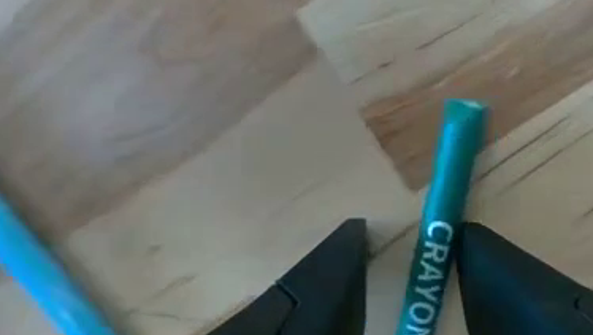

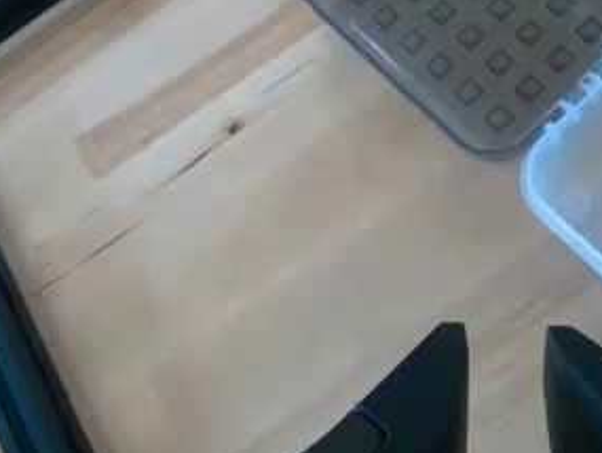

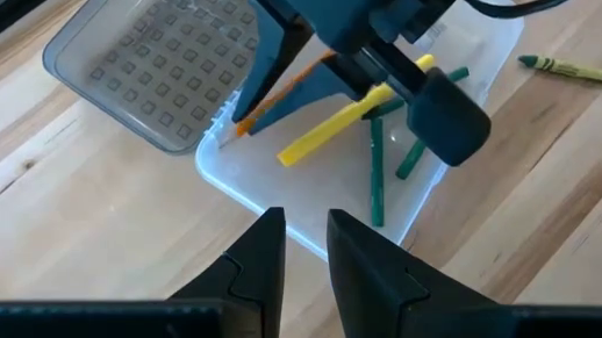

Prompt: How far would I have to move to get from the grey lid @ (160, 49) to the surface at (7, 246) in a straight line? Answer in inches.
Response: 6.9 inches

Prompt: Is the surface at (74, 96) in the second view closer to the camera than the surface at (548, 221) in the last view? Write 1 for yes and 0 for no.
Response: 0

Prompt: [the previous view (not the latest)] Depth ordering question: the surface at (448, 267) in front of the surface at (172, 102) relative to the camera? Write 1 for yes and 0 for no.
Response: 1

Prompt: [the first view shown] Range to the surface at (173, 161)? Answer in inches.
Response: 4.3 inches

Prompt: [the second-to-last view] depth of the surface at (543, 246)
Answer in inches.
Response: 9.7 inches

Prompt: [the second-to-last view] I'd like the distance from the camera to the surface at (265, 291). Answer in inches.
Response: 11.2 inches

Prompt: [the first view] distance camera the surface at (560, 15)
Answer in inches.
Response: 3.7 inches

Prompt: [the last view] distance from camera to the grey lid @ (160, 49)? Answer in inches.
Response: 11.1 inches

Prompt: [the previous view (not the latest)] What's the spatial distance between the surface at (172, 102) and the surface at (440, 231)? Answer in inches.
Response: 5.4 inches

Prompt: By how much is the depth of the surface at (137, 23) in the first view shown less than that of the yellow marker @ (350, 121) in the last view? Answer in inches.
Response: 6.3 inches

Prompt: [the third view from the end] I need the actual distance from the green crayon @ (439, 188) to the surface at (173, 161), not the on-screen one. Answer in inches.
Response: 2.1 inches

